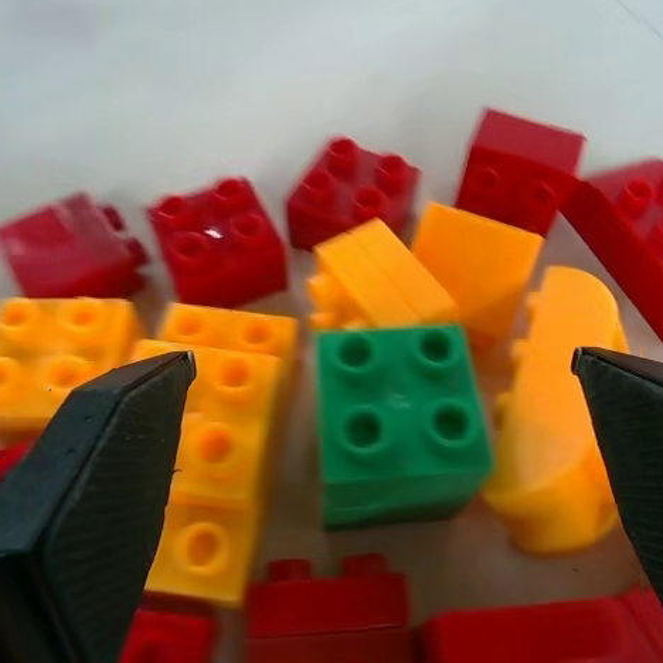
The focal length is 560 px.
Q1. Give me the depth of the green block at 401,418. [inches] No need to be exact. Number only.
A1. 4

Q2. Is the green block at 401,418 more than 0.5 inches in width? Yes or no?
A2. Yes.

